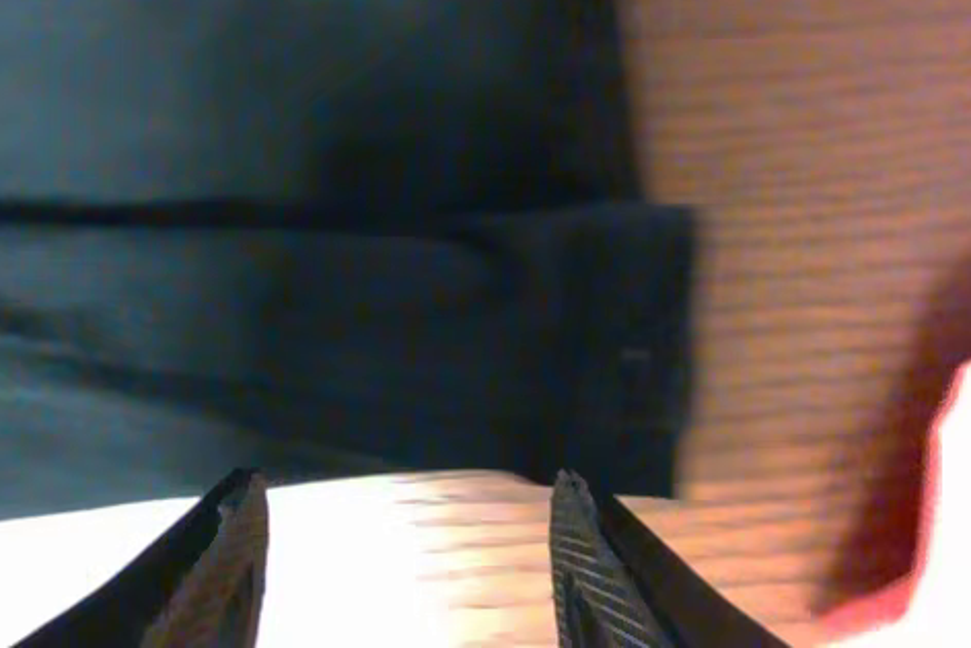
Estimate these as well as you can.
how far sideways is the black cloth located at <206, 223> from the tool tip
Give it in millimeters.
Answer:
Left by 35 millimeters
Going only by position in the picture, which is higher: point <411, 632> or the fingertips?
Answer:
The fingertips
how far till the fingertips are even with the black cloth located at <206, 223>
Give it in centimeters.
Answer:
~4 centimeters
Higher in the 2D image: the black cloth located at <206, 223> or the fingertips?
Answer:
The black cloth located at <206, 223>
